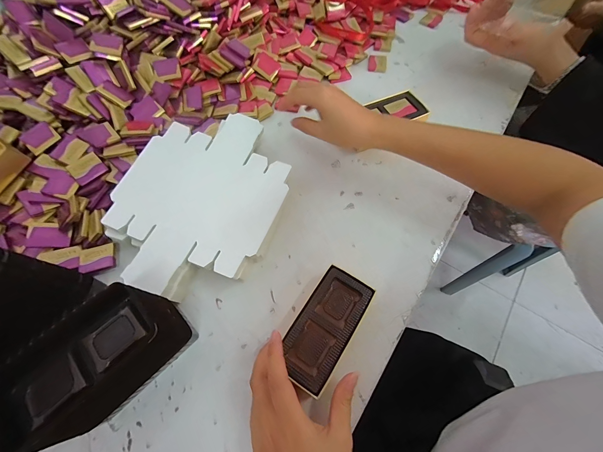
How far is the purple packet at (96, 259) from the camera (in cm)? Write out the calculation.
Opposite edges: (78, 263), (115, 254)
Real size ≈ 4.5 cm
Size in pixels = √((115 − 78)² + (263 − 254)²) = 38 px
Focal length ≈ 260 px
Depth = focal length × real size ÷ size in pixels = 260 × 4.5 ÷ 38 = 30.8 cm
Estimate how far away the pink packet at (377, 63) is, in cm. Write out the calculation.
Opposite edges: (367, 63), (387, 63)
Real size ≈ 3.5 cm
Size in pixels = 387 − 367 = 20 px
Depth = focal length × real size ÷ size in pixels = 260 × 3.5 ÷ 20 = 45.5 cm
